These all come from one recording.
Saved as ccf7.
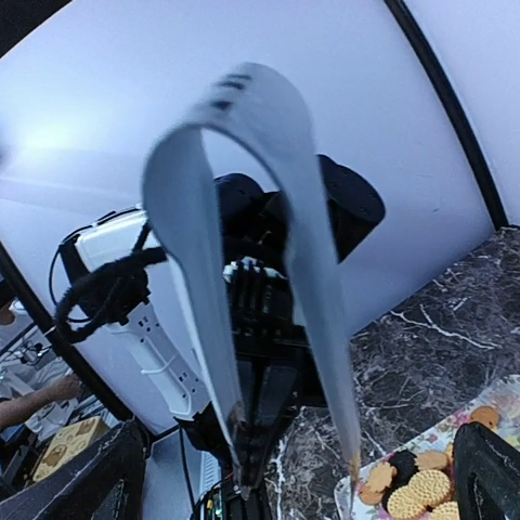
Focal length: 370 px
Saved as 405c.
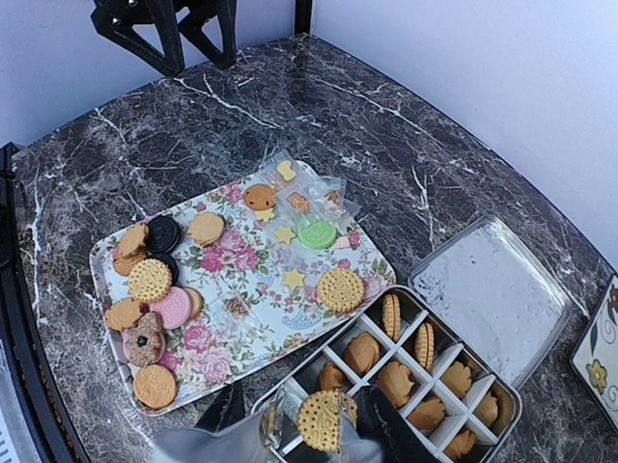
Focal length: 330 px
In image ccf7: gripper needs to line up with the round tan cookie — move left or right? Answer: Right
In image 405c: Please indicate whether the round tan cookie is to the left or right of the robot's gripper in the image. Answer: Left
